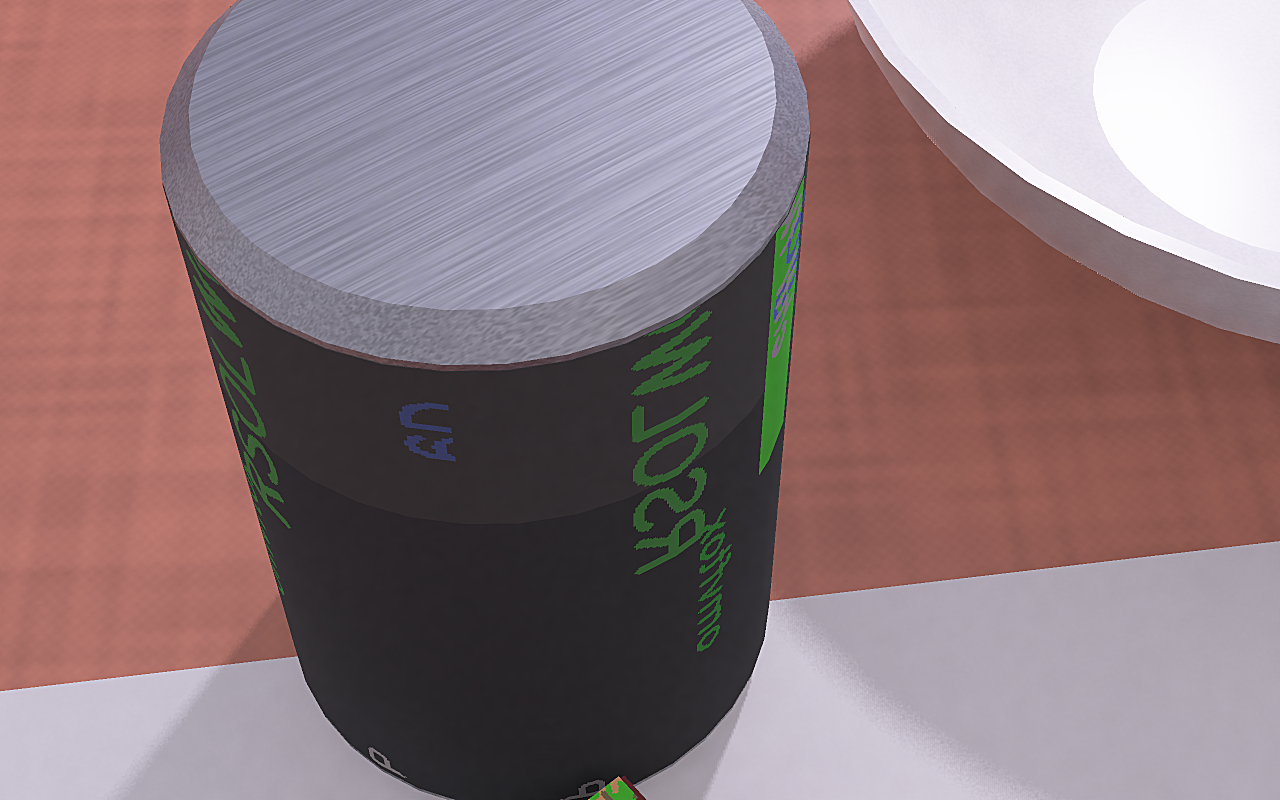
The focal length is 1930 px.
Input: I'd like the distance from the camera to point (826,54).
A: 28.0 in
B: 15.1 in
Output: B
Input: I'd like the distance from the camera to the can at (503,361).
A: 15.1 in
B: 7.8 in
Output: B
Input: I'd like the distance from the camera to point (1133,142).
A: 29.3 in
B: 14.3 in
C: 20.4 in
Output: B
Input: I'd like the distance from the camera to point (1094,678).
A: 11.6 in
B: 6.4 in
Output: A
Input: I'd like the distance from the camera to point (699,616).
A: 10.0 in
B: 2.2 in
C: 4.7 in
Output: A
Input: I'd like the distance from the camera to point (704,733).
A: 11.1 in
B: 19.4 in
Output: A
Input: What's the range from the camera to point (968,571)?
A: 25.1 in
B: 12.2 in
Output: B
